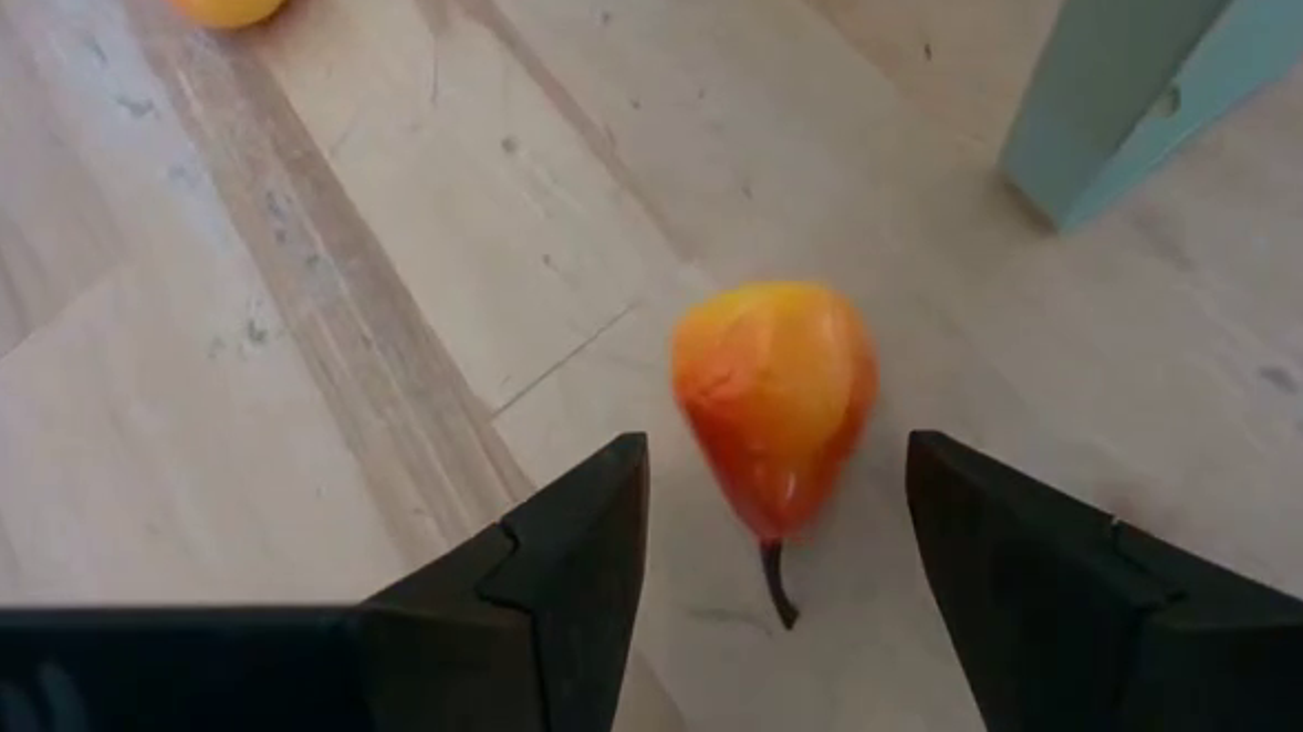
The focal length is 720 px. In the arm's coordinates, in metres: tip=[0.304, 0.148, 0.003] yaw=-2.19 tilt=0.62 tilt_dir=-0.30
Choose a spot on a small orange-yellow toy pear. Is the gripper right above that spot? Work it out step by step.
Small orange-yellow toy pear: pixel (768, 399)
Spot straight below the gripper: (775, 460)
Offset right in the image ≈ 0.001 m
Offset up in the image ≈ 0.008 m
Image right, in the arm's axes = (cos(yaw), sin(yaw)) = (cos(-2.19), sin(-2.19)) = (-0.580, -0.814)
Image up, in the arm's axes = (-sin(yaw), cos(yaw)) = (0.814, -0.580)
Move = offset right * image right + offset up * image up = 0.001 * (-0.580, -0.814) + 0.008 * (0.814, -0.580) = (0.006, -0.005) m
New position = tip + move = (0.304, 0.148) + (0.006, -0.005) = (0.310, 0.143) m
Length of the move = sqrt(0.006^2 + (-0.005)^2) = 0.008 m
Lined up (within 0.02 m)? 0.008 < 0.02, so yes
